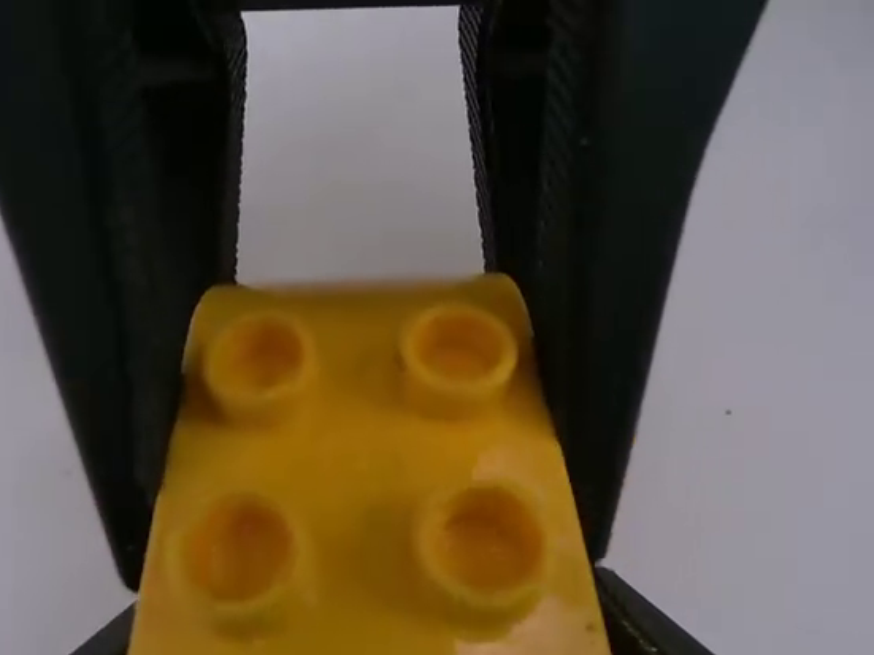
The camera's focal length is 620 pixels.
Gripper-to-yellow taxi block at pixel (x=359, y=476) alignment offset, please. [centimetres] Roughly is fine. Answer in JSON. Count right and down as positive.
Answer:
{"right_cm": 0, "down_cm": -4}
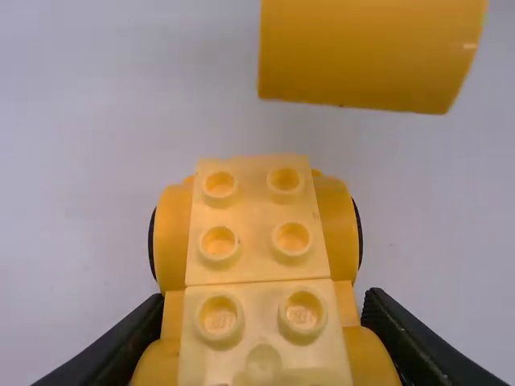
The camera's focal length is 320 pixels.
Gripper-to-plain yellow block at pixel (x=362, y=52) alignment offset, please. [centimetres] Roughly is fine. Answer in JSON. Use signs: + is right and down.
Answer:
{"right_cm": 1, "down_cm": -7}
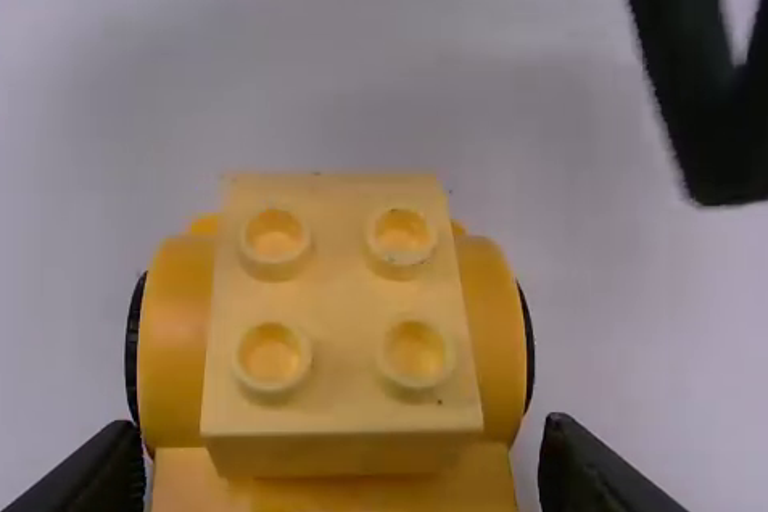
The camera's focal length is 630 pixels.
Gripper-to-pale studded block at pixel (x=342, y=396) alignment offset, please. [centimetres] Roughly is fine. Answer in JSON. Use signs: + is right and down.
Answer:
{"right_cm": 0, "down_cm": -2}
